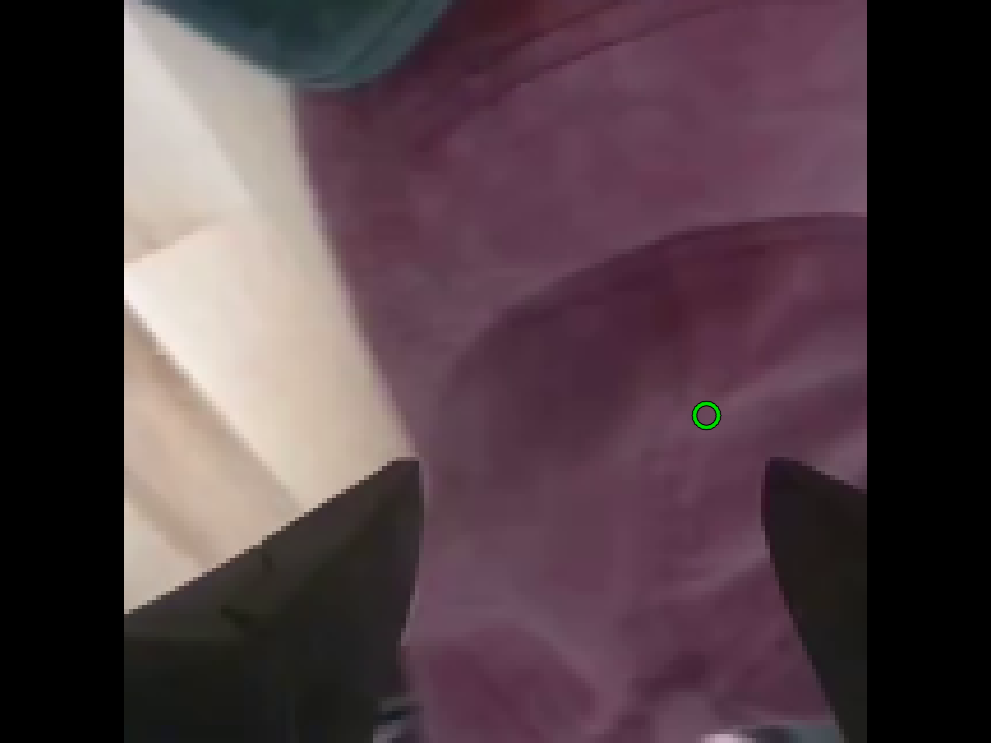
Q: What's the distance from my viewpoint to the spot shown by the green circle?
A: 4.8 inches
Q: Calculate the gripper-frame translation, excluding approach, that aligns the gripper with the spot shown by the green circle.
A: Right: 0.8 inches / up: 0.2 inches
